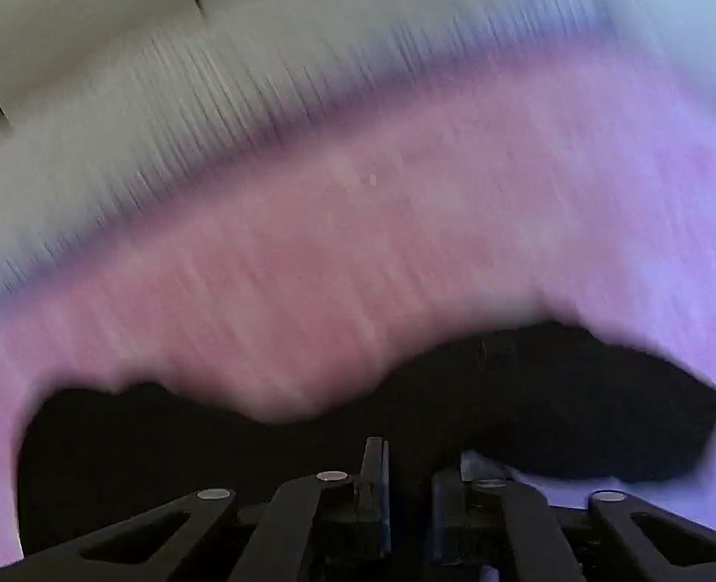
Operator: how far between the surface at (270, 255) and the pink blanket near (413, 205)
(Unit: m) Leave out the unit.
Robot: 0.181
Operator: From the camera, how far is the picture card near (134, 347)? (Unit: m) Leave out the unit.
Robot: can't see any picture card
